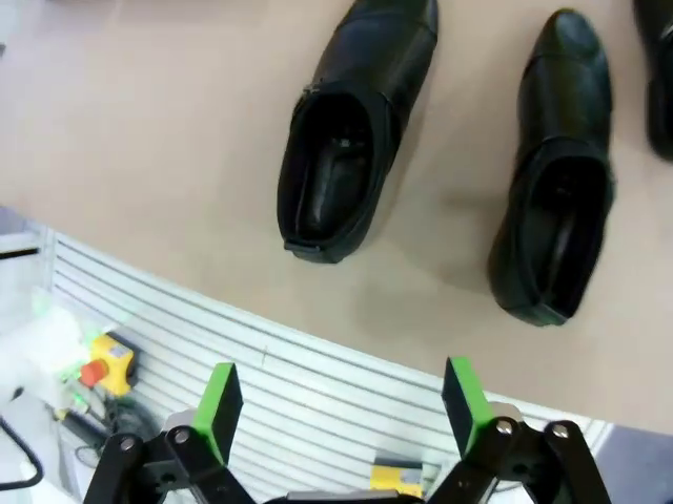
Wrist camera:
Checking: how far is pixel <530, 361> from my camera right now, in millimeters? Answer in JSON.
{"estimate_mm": 312}
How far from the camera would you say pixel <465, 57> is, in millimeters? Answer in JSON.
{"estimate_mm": 289}
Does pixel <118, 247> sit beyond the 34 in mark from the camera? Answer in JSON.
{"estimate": false}
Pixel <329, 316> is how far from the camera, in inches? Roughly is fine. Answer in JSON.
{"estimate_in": 14}
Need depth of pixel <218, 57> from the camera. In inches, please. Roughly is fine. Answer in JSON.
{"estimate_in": 13}
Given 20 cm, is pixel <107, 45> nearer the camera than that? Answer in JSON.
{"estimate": false}
